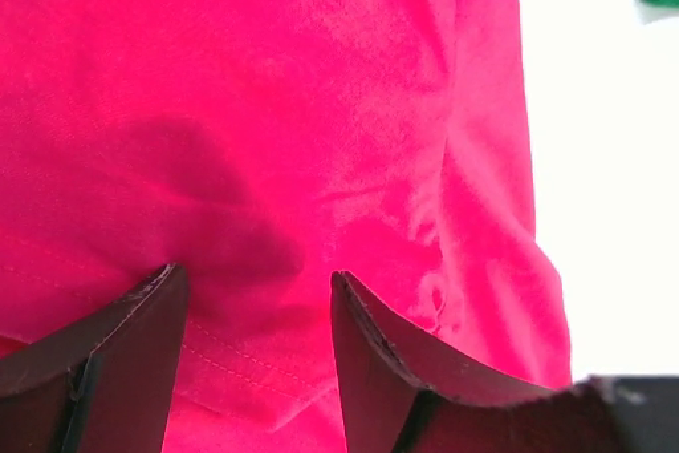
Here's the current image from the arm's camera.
[INFO] finger-to-shirt near (x=185, y=96) gap: 5.5 centimetres
